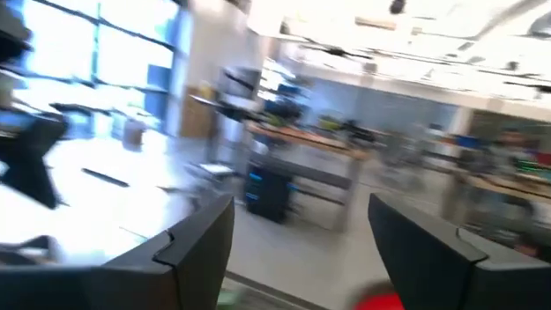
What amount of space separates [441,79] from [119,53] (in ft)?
14.194

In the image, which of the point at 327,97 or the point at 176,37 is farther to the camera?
the point at 176,37

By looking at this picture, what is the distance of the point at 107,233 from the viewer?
209.2 cm

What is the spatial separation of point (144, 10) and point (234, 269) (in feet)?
12.826

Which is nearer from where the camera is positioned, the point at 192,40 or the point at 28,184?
the point at 28,184

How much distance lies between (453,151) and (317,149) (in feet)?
5.511

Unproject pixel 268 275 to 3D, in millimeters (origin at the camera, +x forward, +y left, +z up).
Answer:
(2026, 49, -853)

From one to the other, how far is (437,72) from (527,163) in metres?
1.435

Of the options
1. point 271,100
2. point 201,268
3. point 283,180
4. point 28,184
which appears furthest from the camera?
point 271,100

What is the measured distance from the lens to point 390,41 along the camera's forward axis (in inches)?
149.75

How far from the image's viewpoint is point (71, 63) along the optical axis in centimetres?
347.2

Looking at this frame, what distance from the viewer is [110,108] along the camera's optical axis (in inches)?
157.76

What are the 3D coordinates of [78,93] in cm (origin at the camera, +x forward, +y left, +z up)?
(361.5, 250.2, 77.7)

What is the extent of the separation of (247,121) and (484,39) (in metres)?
2.974

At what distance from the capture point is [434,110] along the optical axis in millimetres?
3494

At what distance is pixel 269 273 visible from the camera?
2049 mm

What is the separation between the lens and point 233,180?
3.504 meters

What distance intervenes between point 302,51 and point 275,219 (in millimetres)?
2660

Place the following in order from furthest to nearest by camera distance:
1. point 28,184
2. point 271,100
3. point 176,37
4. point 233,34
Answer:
1. point 233,34
2. point 176,37
3. point 271,100
4. point 28,184

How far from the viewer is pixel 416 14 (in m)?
3.539

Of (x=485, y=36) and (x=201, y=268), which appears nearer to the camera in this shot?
(x=201, y=268)

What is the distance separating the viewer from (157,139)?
492.4cm

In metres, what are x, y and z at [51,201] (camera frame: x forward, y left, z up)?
(0.203, 0.159, -0.033)
